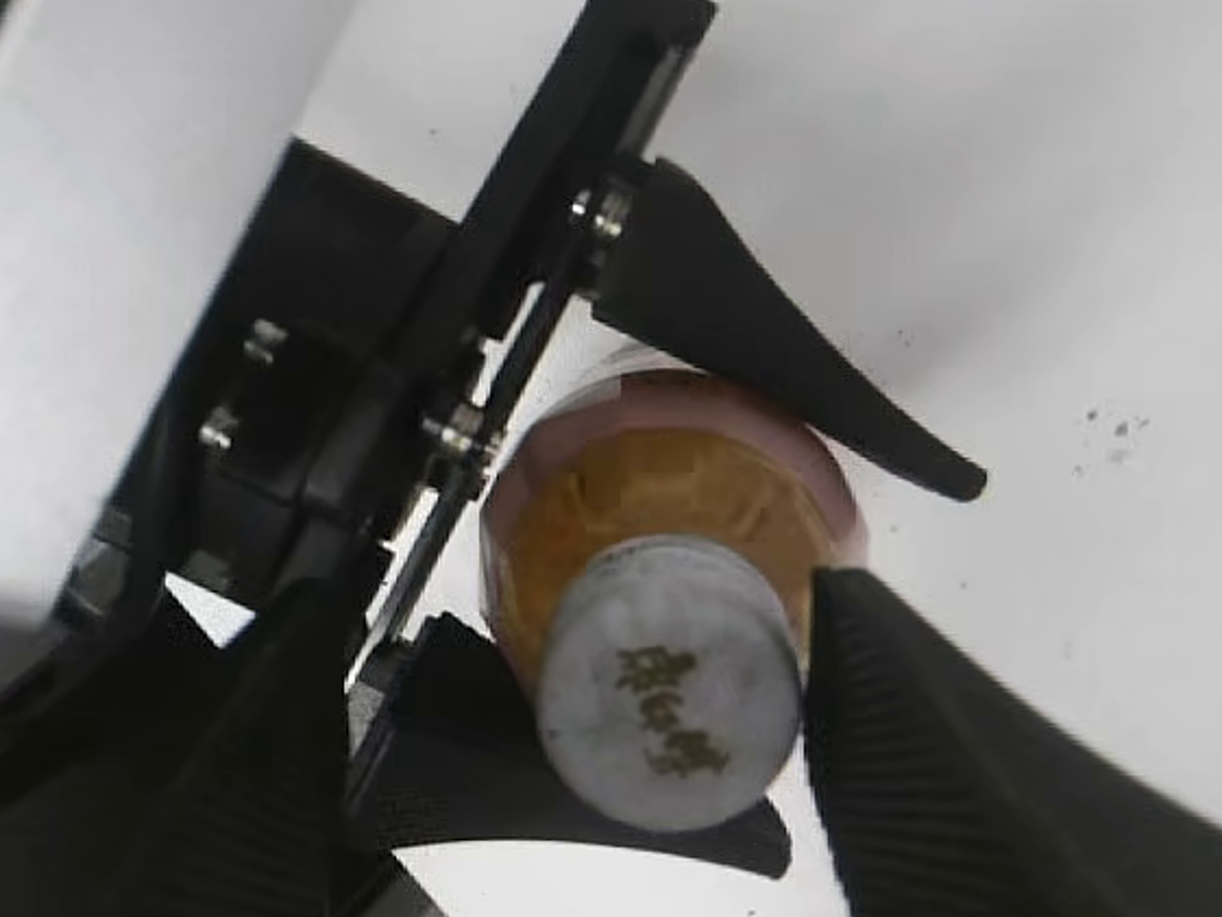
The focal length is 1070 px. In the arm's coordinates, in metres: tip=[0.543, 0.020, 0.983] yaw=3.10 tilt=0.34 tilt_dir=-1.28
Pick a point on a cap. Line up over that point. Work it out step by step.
Cap: at (667, 685)
Going straight down, the gripper lands at: (580, 656)
Error right in the picture ~ 0.010 m
Error up in the picture ~ 0.000 m
Picture right, in the arm's axes = (cos(yaw), sin(yaw)) = (cos(3.10), sin(3.10)) = (-0.999, 0.042)
Picture up, in the arm's axes = (-sin(yaw), cos(yaw)) = (-0.042, -0.999)
Move = error right * picture right + error up * picture up = 0.010 * (-0.999, 0.042) + 0.000 * (-0.042, -0.999) = (-0.010, 0.000) m
Target = tip + move = (0.543, 0.020) + (-0.010, 0.000) = (0.533, 0.020) m
Distance to move = sqrt((-0.010)**2 + 0.000**2) = 0.010 m
Lined up to begin with (within 0.02 m)? 0.010 < 0.02, so yes
